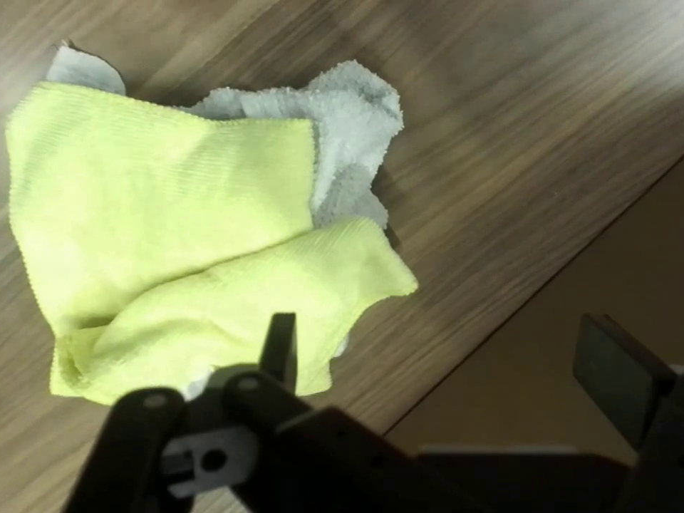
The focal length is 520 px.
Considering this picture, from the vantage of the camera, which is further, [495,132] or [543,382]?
[495,132]

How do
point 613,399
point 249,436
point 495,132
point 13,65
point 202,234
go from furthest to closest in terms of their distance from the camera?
point 495,132, point 13,65, point 202,234, point 613,399, point 249,436

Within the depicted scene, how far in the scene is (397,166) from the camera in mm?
316

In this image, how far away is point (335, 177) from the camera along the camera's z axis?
0.252 metres

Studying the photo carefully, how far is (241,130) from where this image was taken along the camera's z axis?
22.4cm

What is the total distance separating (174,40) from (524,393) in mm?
273

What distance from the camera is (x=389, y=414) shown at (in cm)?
36.4

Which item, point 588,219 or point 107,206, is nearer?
point 107,206

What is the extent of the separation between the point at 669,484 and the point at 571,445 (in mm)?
195

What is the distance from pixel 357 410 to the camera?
1.179 feet

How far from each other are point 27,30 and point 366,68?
0.581 feet

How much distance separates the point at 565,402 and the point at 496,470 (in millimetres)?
207

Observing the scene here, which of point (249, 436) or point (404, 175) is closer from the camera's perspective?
point (249, 436)

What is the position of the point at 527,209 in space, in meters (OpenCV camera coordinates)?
(0.119, -0.030, 0.337)

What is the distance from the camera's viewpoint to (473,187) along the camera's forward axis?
327 millimetres

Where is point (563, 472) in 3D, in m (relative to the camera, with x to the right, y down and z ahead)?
(0.039, 0.037, 0.091)

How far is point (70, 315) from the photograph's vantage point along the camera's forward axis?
0.278 meters

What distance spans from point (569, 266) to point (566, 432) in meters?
0.124

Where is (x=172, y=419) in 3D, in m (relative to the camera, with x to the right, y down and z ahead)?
(-0.033, 0.032, 0.102)

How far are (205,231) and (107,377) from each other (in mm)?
87

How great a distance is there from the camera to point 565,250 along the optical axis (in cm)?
34.9

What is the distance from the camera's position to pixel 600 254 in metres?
0.331

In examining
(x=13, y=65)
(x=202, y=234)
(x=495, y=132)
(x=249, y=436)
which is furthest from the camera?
(x=495, y=132)
